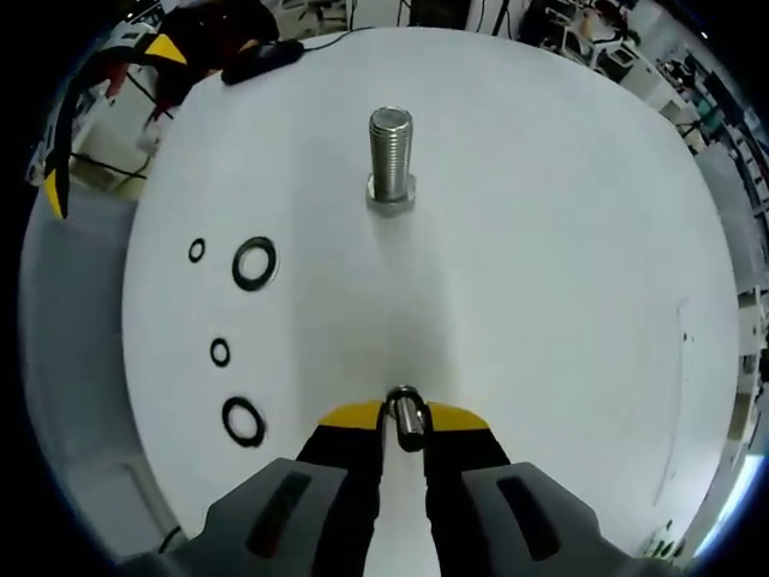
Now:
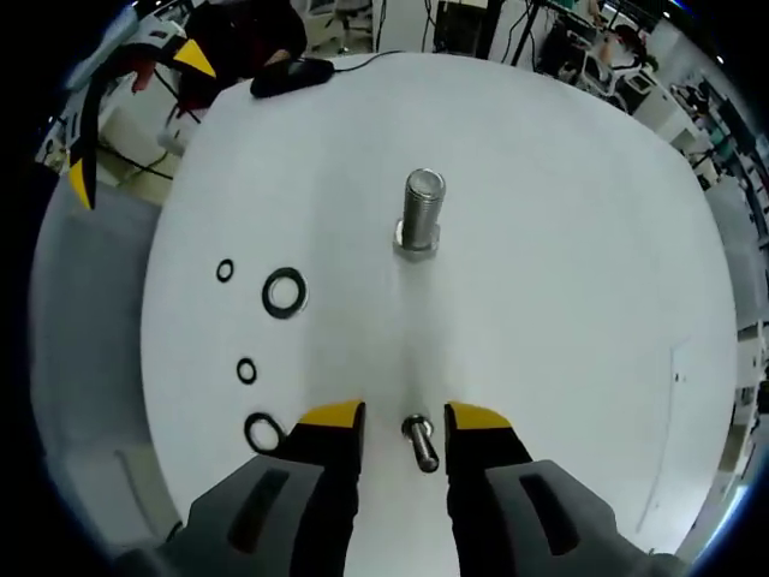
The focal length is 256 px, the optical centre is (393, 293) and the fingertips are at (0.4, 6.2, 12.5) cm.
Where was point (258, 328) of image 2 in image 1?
[230, 305]
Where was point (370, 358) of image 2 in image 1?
[350, 326]
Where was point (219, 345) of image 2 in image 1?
[194, 330]
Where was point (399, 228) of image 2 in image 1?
[371, 182]
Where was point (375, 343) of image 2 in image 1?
[354, 307]
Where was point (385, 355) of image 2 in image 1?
[366, 319]
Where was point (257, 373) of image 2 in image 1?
[231, 353]
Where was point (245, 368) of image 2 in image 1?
[219, 349]
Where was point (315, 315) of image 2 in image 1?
[289, 284]
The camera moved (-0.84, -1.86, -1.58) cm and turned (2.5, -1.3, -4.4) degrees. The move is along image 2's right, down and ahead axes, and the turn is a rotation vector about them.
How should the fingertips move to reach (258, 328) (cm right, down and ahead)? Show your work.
Same point in image 1: (230, 305)
Lens distortion: too large to triangulate
Estimated depth ≈ 15.8 cm
Right of the camera ≈ -9.3 cm
Down from the camera ≈ 2.4 cm
From the fingertips = (right, down, depth) − fingertips = (-9.3, 2.4, 15.8) − (0.4, 6.2, 12.5) = (-9.7, -3.8, 3.3) cm
Between the fingers? no
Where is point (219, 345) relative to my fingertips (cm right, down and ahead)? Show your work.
Same point in image 1: (194, 330)
Lens distortion: too large to triangulate
Estimated depth ≈ 15.4 cm
Right of the camera ≈ -12.8 cm
Down from the camera ≈ 3.8 cm
From the fingertips = (right, down, depth) − fingertips = (-12.8, 3.8, 15.4) − (0.4, 6.2, 12.5) = (-13.2, -2.4, 2.9) cm
Between the fingers? no
